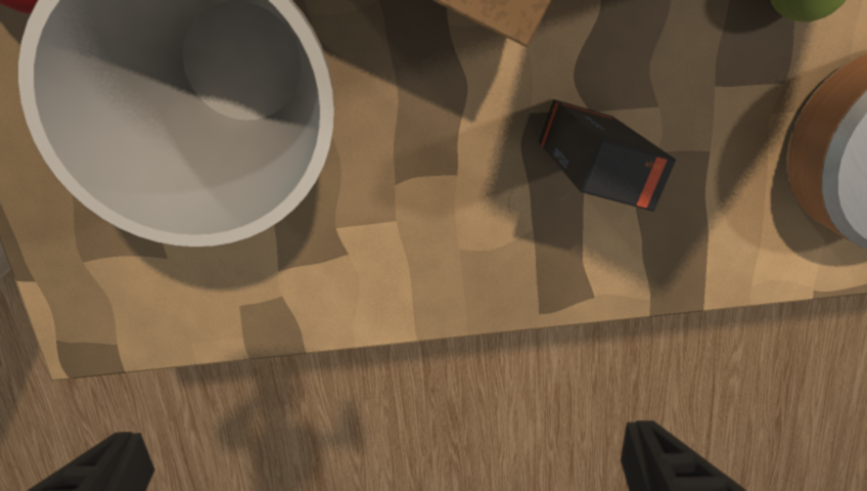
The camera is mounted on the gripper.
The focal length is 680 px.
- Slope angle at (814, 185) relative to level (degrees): 90
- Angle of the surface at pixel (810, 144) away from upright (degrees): 0
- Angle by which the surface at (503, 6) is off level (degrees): 0
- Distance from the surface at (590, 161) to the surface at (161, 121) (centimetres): 15
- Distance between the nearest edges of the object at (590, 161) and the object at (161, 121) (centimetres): 9
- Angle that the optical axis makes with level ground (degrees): 67
